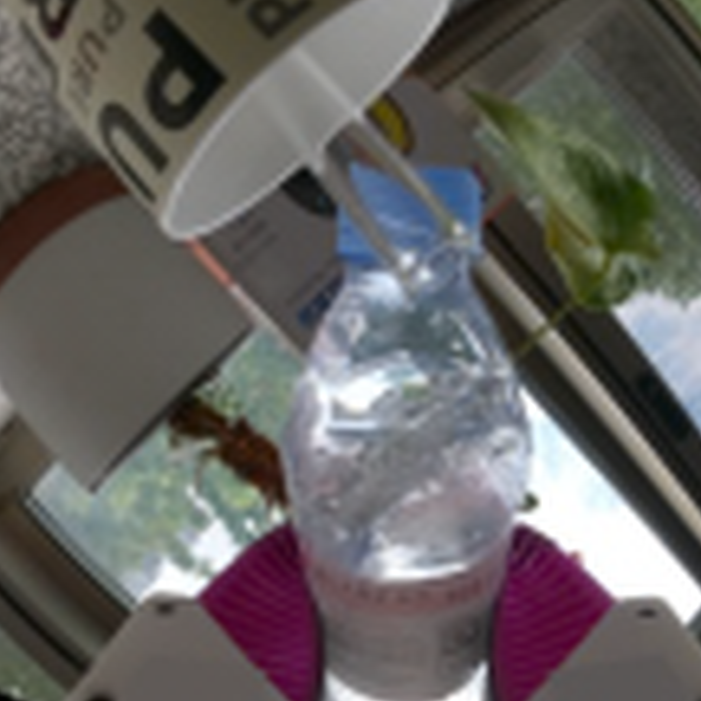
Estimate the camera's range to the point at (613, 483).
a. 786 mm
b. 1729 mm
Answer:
a
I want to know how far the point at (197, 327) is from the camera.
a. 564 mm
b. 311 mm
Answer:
b
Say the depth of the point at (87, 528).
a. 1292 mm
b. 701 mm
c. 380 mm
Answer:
b
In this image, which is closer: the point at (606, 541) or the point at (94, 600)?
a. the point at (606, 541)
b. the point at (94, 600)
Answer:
b
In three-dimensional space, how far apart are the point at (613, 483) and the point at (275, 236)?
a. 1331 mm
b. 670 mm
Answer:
b
